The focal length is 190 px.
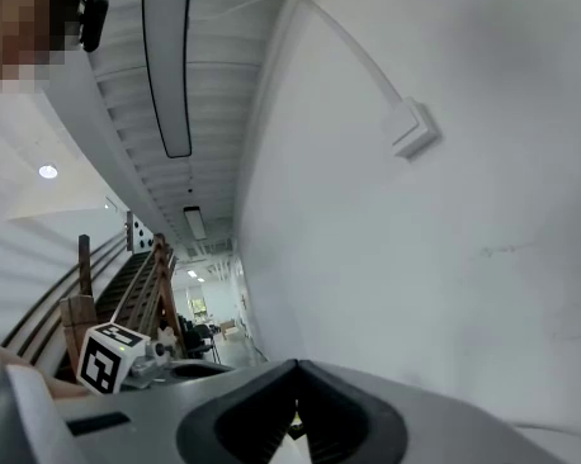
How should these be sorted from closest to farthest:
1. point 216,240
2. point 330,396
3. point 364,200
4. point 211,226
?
point 330,396 → point 364,200 → point 211,226 → point 216,240

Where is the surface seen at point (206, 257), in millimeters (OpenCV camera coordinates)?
(-2056, 590, 4432)

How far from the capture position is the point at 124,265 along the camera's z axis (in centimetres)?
333.0

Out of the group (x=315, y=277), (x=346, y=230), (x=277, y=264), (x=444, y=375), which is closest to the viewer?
(x=444, y=375)

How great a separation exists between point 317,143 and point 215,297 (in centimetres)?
596.9

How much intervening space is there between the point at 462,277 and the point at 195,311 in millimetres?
6388

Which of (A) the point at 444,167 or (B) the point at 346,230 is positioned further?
(B) the point at 346,230

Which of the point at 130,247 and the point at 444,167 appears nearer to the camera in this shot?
the point at 444,167

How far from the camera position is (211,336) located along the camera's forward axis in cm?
269.6

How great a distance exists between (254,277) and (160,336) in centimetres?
134.7

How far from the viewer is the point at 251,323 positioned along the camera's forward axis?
3045 mm

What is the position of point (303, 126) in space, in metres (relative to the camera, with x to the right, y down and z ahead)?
(0.049, -0.429, 0.739)

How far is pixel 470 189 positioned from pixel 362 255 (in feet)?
1.05

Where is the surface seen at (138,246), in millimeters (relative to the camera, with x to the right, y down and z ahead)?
(-4226, 269, 4597)

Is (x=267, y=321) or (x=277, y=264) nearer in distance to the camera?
(x=277, y=264)

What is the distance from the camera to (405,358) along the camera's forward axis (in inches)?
14.43

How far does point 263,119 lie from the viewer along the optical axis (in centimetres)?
120.9

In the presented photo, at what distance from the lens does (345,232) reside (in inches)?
22.69

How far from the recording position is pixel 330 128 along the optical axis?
587 millimetres

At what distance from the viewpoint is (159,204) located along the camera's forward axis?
2425 mm

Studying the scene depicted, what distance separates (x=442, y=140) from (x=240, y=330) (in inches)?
226.04

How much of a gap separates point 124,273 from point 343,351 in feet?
13.94

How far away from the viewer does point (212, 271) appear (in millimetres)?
5605
